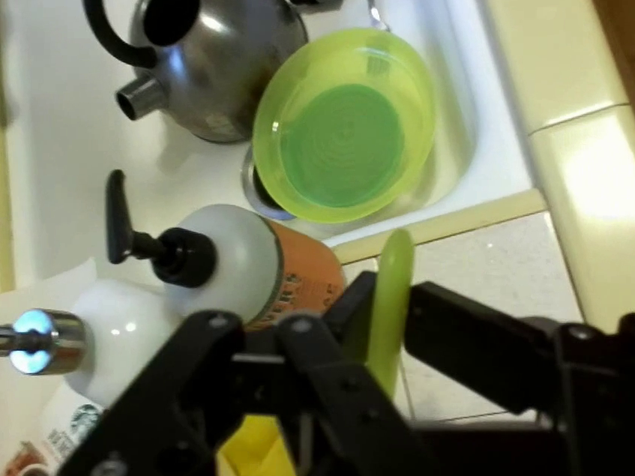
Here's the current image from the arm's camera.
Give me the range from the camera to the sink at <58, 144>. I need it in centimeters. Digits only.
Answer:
58.7
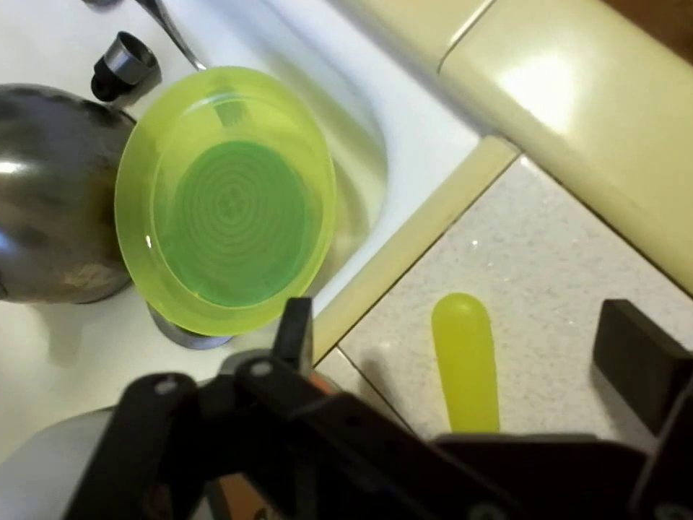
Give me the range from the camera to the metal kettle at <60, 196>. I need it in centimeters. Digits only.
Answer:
41.3
